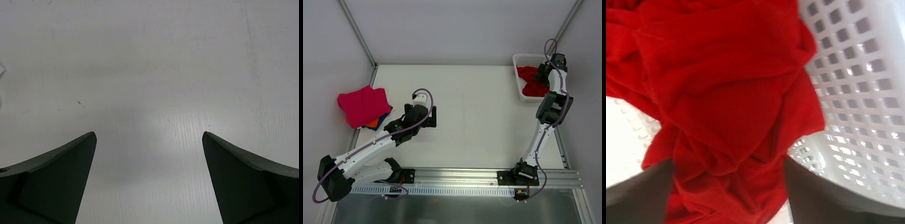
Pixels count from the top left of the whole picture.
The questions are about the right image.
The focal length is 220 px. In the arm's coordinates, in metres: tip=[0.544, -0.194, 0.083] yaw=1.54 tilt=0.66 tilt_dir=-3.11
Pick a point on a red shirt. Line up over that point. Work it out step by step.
Red shirt: at (727, 103)
Where the gripper would land: (726, 166)
Offset right in the image ≈ 0.001 m
Offset up in the image ≈ 0.041 m
Image right, in the arm's axes = (cos(yaw), sin(yaw)) = (cos(1.54), sin(1.54)) = (0.031, 1.000)
Image up, in the arm's axes = (-sin(yaw), cos(yaw)) = (-1.000, 0.031)
Move = offset right × image right + offset up × image up = 0.001 × (0.031, 1.000) + 0.041 × (-1.000, 0.031) = (-0.041, 0.002) m
New position = tip + move = (0.544, -0.194) + (-0.041, 0.002) = (0.503, -0.192) m
Length of the move = √((-0.041)² + 0.002²) = 0.041 m
Lined up before the move (within 0.02 m)? 0.041 ≥ 0.02, so no
